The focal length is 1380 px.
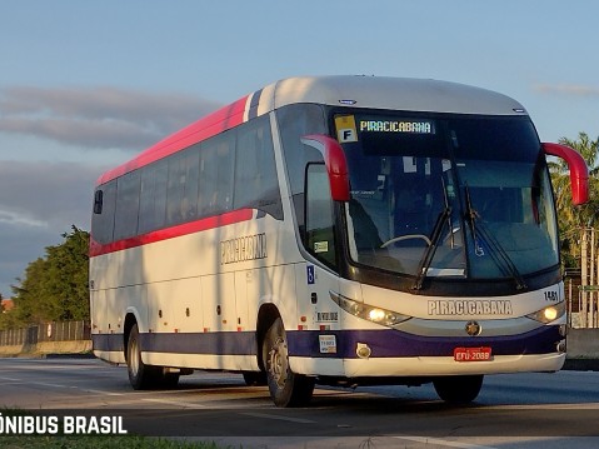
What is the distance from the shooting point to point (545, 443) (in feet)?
37.3

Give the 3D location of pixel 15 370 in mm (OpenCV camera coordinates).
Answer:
(-6508, 3356, 31864)

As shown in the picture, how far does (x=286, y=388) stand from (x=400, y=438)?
3993 mm

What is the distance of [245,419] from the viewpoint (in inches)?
580

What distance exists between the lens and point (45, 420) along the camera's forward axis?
1434cm

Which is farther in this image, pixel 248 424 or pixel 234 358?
pixel 234 358

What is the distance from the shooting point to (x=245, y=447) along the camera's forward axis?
11.7m

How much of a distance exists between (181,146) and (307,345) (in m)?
6.08

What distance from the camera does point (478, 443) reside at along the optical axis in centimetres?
1143

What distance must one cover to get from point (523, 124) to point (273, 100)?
2.96m

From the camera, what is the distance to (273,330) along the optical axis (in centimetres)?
1631

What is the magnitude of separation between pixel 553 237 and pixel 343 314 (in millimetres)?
2507

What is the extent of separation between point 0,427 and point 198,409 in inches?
138

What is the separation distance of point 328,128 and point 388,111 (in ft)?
2.48

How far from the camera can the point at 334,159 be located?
13902mm

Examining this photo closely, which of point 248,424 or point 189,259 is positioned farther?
point 189,259

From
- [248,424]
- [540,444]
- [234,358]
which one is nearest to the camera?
[540,444]

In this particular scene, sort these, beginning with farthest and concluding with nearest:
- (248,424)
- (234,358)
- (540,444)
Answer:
(234,358) > (248,424) > (540,444)

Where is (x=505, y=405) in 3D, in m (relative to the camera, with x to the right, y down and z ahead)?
(2.37, 2.08, 15.78)

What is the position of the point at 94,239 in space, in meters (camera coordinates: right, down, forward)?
(-3.77, 0.28, 25.52)

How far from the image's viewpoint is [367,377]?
47.8ft

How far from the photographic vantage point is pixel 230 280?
17.7 m

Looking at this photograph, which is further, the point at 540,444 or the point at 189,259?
the point at 189,259
